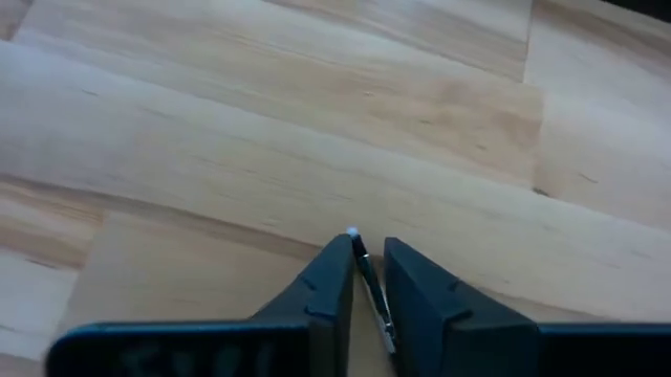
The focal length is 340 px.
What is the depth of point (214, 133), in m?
0.10
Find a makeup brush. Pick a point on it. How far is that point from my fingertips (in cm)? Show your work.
Where the fingertips would meet: at (370, 251), depth ≈ 11.0 cm
Makeup brush: at (373, 288), depth ≈ 9.0 cm
Forward = object depth − fingertip depth = 9.0 − 11.0 = -2.0 cm
Right of the fingertips ≈ -0.1 cm
Down from the fingertips ≈ 0.7 cm
Distance = √(forward² + right² + down²) = √((-2.0)² + (-0.1)² + 0.7²) = 2.1 cm
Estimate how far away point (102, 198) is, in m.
0.09
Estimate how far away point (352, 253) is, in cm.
9.3
